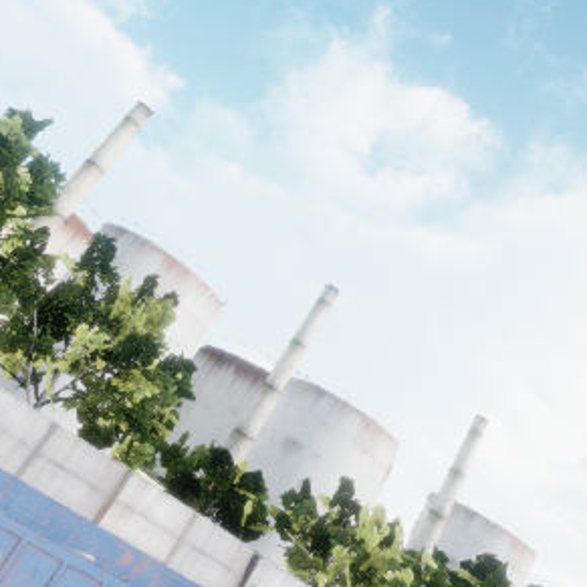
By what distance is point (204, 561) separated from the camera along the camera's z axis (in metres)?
23.0

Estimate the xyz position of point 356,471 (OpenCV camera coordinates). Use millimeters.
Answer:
(5796, 16177, 62992)

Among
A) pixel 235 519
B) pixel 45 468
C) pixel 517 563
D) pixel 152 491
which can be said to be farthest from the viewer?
pixel 517 563

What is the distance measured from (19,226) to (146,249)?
105 ft

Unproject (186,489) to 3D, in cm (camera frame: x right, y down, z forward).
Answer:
(-421, 747, 2639)

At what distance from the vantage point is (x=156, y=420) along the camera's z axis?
29003mm

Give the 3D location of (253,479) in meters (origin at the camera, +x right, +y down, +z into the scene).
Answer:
(-1.80, 7.95, 29.61)

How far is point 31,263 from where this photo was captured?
2237 centimetres

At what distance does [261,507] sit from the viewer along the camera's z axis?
28503mm

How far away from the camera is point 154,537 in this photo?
72.2 ft

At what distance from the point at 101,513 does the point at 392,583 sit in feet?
48.1

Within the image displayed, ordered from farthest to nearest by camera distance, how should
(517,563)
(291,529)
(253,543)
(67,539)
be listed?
1. (517,563)
2. (253,543)
3. (291,529)
4. (67,539)

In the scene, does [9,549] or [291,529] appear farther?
[291,529]

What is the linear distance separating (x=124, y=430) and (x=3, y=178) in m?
12.7

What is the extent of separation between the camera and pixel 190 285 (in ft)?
176

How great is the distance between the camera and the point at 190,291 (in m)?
53.9

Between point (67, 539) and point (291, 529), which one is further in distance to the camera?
point (291, 529)

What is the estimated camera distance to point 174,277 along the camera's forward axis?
53.0 metres

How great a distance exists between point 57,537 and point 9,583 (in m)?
4.69

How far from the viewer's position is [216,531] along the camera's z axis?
2315 centimetres

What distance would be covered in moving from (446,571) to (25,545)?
3006cm

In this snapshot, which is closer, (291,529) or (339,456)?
(291,529)

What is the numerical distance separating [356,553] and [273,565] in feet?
21.5
